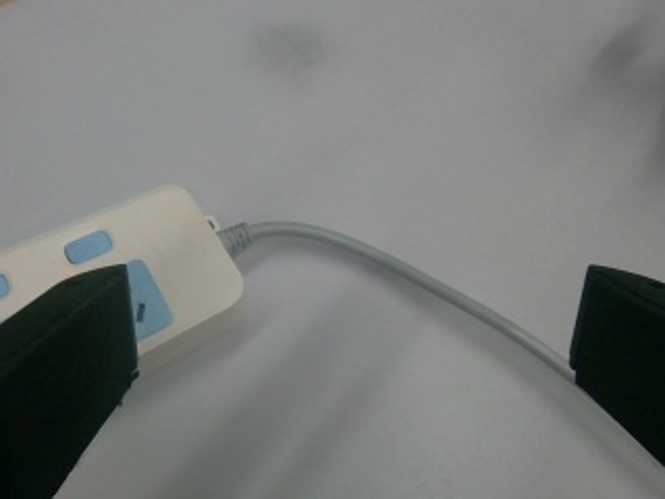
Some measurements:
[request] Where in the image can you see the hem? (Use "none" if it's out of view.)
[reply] none
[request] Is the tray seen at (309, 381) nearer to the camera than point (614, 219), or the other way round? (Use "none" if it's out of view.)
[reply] none
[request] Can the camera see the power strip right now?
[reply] yes
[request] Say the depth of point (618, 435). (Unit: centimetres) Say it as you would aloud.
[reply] twenty-two centimetres
